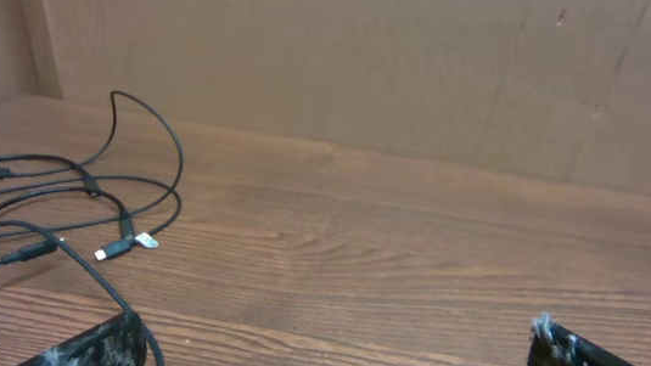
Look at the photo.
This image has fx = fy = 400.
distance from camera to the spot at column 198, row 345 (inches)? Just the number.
11.0
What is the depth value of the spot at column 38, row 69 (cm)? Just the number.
64.8
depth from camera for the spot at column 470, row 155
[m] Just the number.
0.604
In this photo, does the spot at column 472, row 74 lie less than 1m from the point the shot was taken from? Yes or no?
Yes.
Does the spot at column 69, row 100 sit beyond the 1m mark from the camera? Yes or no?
No.
